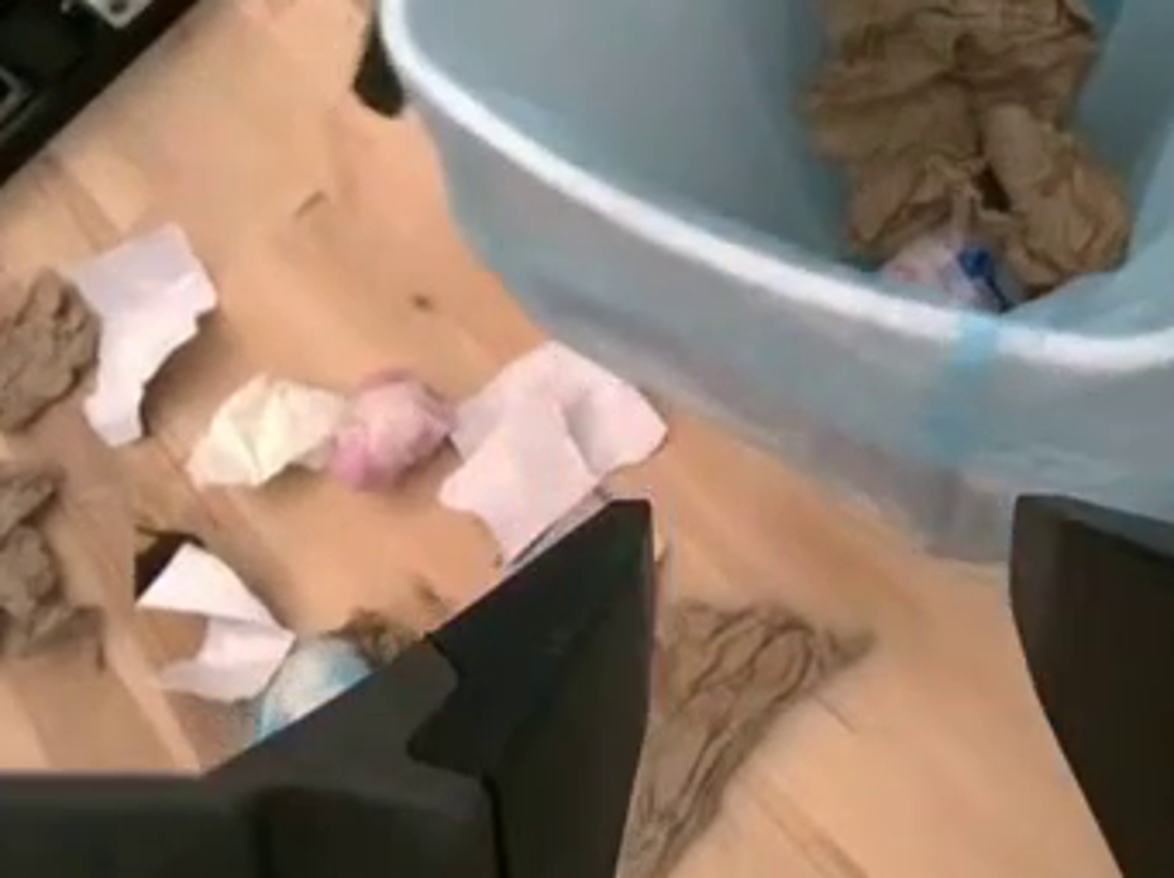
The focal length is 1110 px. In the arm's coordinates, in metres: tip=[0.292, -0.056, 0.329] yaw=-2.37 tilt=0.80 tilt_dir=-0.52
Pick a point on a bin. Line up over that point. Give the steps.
Bin: pixel (1000, 136)
Where the gripper would land: (1004, 742)
Gap right in the image ≈ 0.021 m
Gap up in the image ≈ 0.179 m
Image right, in the arm's axes = (cos(yaw), sin(yaw)) = (cos(-2.37), sin(-2.37)) = (-0.717, -0.697)
Image up, in the arm's axes = (-sin(yaw), cos(yaw)) = (0.697, -0.717)
Move = gap right × image right + gap up × image up = 0.021 × (-0.717, -0.697) + 0.179 × (0.697, -0.717) = (0.110, -0.143) m
New position = tip + move = (0.292, -0.056) + (0.110, -0.143) = (0.402, -0.199) m
Distance to move = √(0.110² + (-0.143)²) = 0.180 m
Lined up before moving (within 0.02 m)? 0.180 ≥ 0.02, so no
